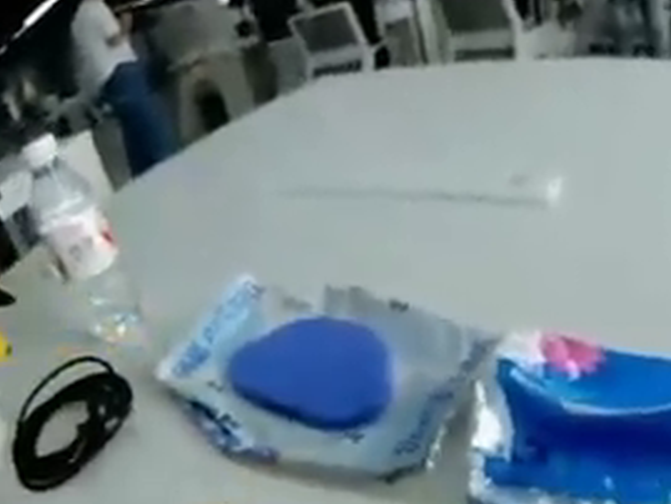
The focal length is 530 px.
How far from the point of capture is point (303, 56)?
3249 mm

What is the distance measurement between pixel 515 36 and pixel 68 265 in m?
2.476

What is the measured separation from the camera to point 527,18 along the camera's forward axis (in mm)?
2446

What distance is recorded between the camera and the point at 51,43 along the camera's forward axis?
4440mm

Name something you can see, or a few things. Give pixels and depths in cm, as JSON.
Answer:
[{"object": "tissue pack", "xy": [629, 437], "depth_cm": 18.5}]

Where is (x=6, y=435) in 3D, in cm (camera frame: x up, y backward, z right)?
(-13.9, -35.4, -28.0)

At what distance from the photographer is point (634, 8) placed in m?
2.189

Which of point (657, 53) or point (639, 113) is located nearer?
point (639, 113)

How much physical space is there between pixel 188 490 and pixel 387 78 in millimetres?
954

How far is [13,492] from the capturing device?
0.293m

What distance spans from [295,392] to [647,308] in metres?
0.213

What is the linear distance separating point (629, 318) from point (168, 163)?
2.780 feet

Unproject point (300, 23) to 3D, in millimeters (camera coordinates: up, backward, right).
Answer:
(1427, -3100, -266)

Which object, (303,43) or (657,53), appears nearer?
(657,53)

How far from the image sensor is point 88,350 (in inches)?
16.75

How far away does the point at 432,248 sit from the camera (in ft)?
1.320

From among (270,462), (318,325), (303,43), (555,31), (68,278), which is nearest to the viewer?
(270,462)

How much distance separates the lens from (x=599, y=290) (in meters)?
0.300
